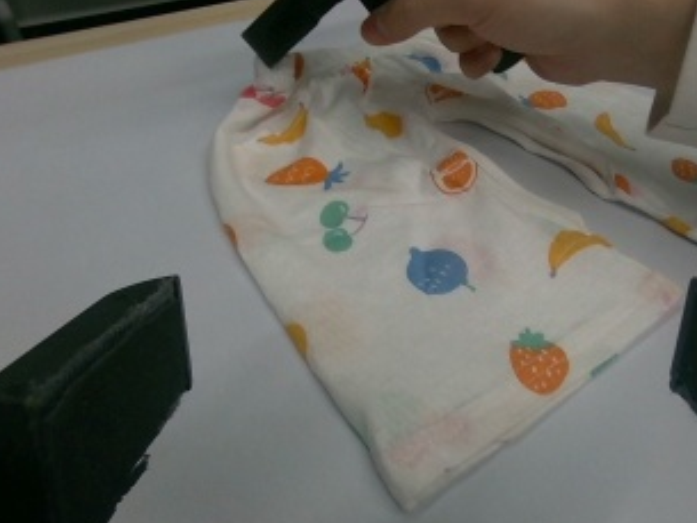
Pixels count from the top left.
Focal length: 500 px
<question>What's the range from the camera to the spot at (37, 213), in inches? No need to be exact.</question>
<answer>10 in</answer>
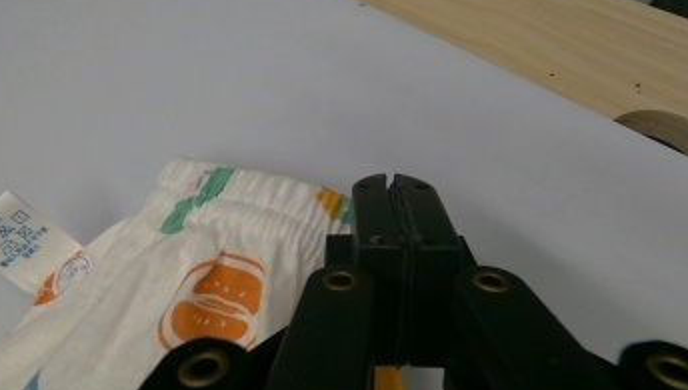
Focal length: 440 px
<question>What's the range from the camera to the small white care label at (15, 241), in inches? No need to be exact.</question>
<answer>6 in</answer>
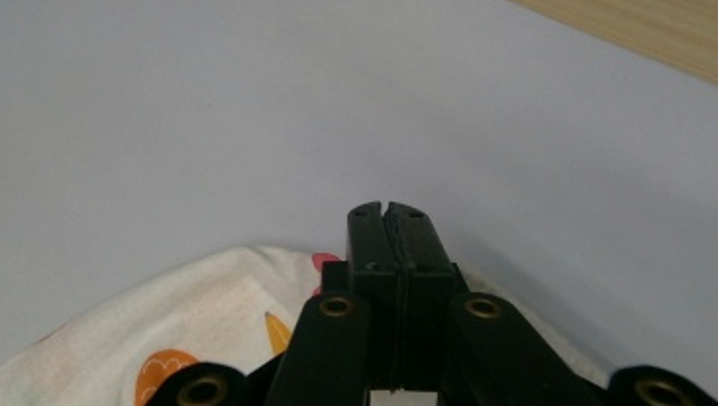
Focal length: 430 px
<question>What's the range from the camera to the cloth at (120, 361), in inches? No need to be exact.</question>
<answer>5 in</answer>
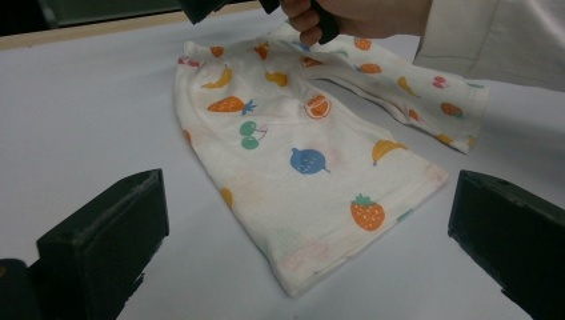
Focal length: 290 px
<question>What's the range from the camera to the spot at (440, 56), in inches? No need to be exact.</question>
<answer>10 in</answer>
